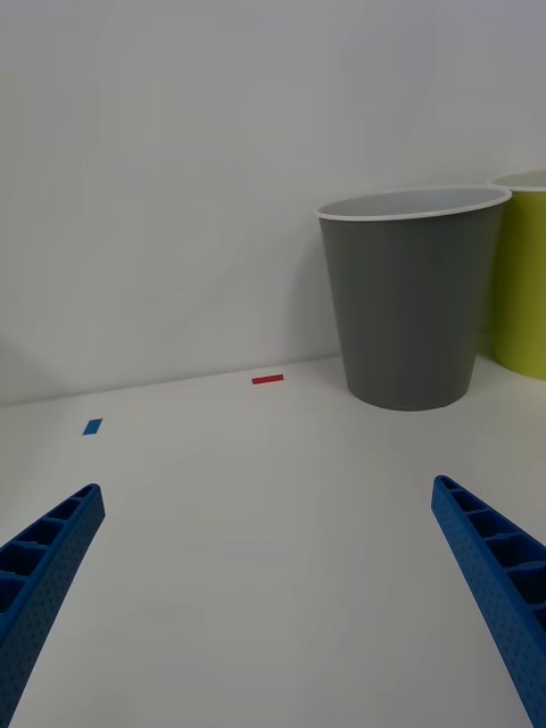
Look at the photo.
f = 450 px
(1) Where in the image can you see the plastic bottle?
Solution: No plastic bottle in this image
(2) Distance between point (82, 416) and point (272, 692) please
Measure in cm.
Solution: 43.8
